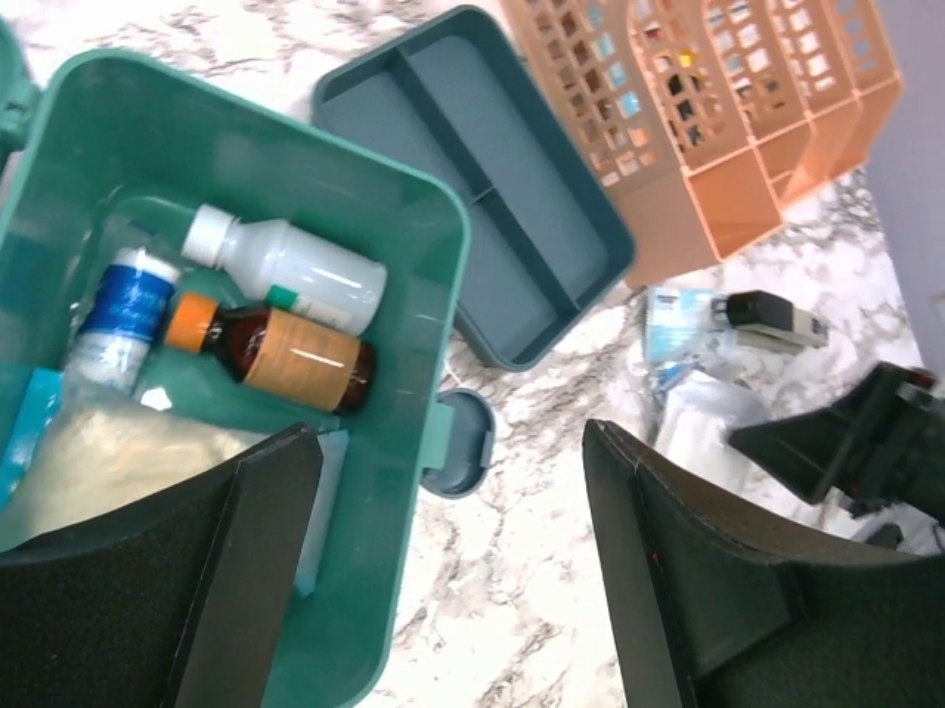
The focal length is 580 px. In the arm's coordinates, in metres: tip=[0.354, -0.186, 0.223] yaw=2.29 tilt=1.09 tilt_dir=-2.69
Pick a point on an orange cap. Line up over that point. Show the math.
Orange cap: at (191, 322)
Spot straight below the gripper: (297, 444)
Error right in the image ≈ -0.059 m
Error up in the image ≈ 0.057 m
Image right, in the arm's axes = (cos(yaw), sin(yaw)) = (cos(2.29), sin(2.29)) = (-0.659, 0.752)
Image up, in the arm's axes = (-sin(yaw), cos(yaw)) = (-0.752, -0.659)
Move = error right × image right + error up × image up = -0.059 × (-0.659, 0.752) + 0.057 × (-0.752, -0.659) = (-0.004, -0.082) m
New position = tip + move = (0.354, -0.186) + (-0.004, -0.082) = (0.350, -0.268) m
Length of the move = √((-0.004)² + (-0.082)²) = 0.082 m
Lined up before the move (within 0.02 m)? 0.082 ≥ 0.02, so no
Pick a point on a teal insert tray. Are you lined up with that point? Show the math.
Teal insert tray: at (488, 192)
Spot straight below the gripper: (297, 444)
Error right in the image ≈ 0.110 m
Error up in the image ≈ 0.163 m
Image right, in the arm's axes = (cos(yaw), sin(yaw)) = (cos(2.29), sin(2.29)) = (-0.659, 0.752)
Image up, in the arm's axes = (-sin(yaw), cos(yaw)) = (-0.752, -0.659)
Move = error right × image right + error up × image up = 0.110 × (-0.659, 0.752) + 0.163 × (-0.752, -0.659) = (-0.195, -0.025) m
New position = tip + move = (0.354, -0.186) + (-0.195, -0.025) = (0.159, -0.211) m
Length of the move = √((-0.195)² + (-0.025)²) = 0.197 m
Lined up (within 0.02 m)? 0.197 ≥ 0.02, so no
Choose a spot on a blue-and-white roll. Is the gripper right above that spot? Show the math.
Blue-and-white roll: at (124, 309)
Spot straight below the gripper: (297, 444)
Error right in the image ≈ -0.088 m
Error up in the image ≈ 0.061 m
Image right, in the arm's axes = (cos(yaw), sin(yaw)) = (cos(2.29), sin(2.29)) = (-0.659, 0.752)
Image up, in the arm's axes = (-sin(yaw), cos(yaw)) = (-0.752, -0.659)
Move = error right × image right + error up × image up = -0.088 × (-0.659, 0.752) + 0.061 × (-0.752, -0.659) = (0.012, -0.106) m
New position = tip + move = (0.354, -0.186) + (0.012, -0.106) = (0.366, -0.292) m
Length of the move = √(0.012² + (-0.106)²) = 0.107 m
Lined up (within 0.02 m)? 0.107 ≥ 0.02, so no
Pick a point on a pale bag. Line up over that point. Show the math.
Pale bag: at (118, 465)
Spot straight below the gripper: (297, 444)
Error right in the image ≈ -0.083 m
Error up in the image ≈ -0.010 m
Image right, in the arm's axes = (cos(yaw), sin(yaw)) = (cos(2.29), sin(2.29)) = (-0.659, 0.752)
Image up, in the arm's axes = (-sin(yaw), cos(yaw)) = (-0.752, -0.659)
Move = error right × image right + error up × image up = -0.083 × (-0.659, 0.752) + (-0.010) × (-0.752, -0.659) = (0.062, -0.056) m
New position = tip + move = (0.354, -0.186) + (0.062, -0.056) = (0.416, -0.242) m
Length of the move = √(0.062² + (-0.056)²) = 0.084 m
Lined up before the move (within 0.02 m)? 0.084 ≥ 0.02, so no
